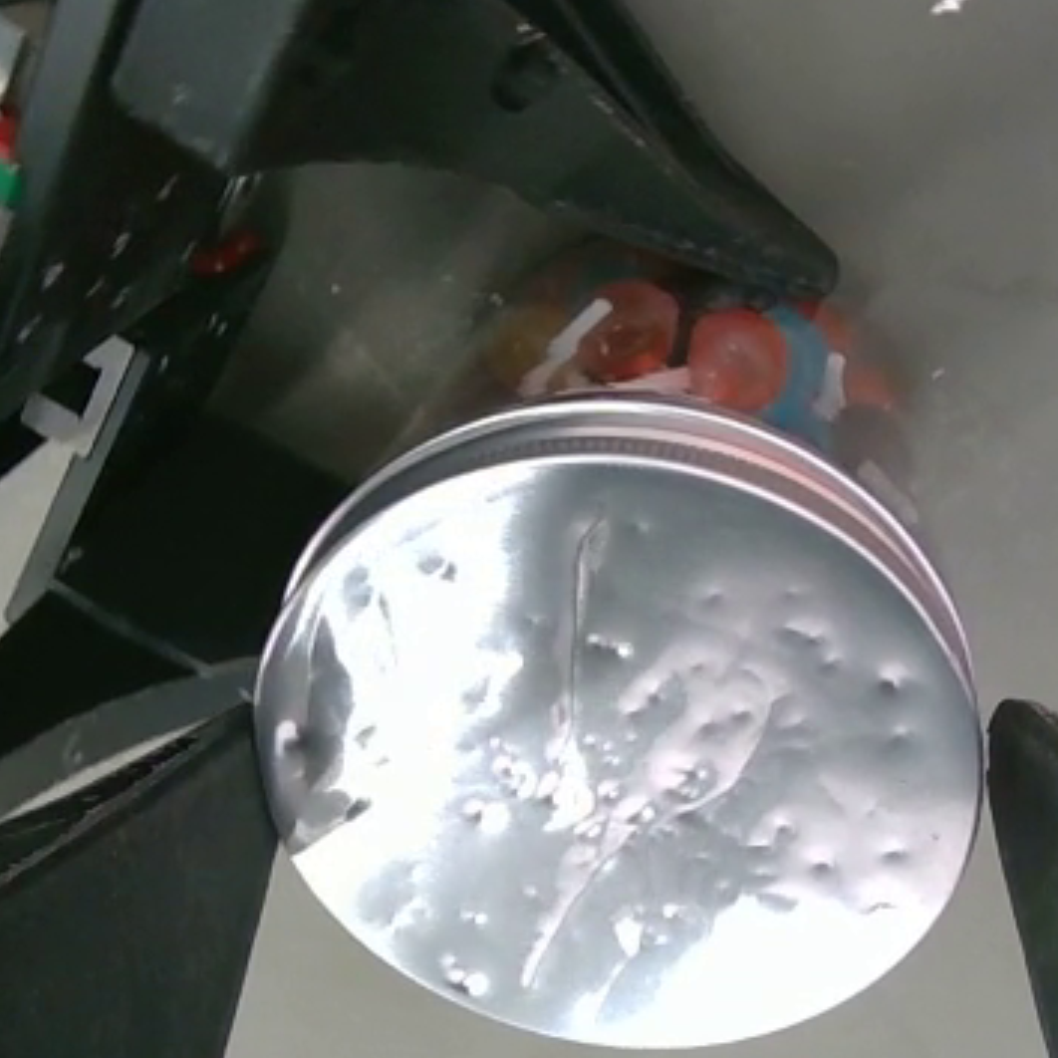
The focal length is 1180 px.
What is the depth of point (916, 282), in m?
0.203
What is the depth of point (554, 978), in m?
0.147
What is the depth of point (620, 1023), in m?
0.149
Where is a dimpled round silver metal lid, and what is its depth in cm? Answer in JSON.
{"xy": [623, 760], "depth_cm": 13.3}
